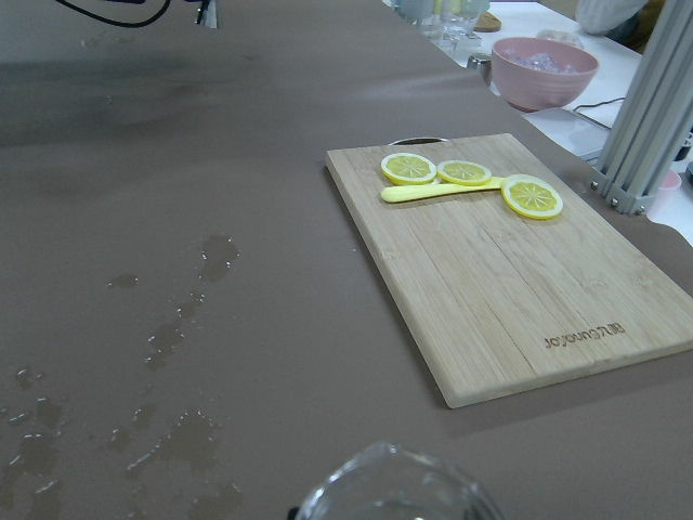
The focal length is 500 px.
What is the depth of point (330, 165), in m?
0.547
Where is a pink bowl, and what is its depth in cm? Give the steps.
Pixel: (531, 89)
Opposite edges: (493, 74), (593, 74)
Apparent size = 593 - 493 = 100 px
Physical size ~ 17.2 cm
Depth = focal length * physical size / apparent size = 500 * 17.2 / 100 = 86.0 cm
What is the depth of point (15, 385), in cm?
33.3
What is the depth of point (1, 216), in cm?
46.6
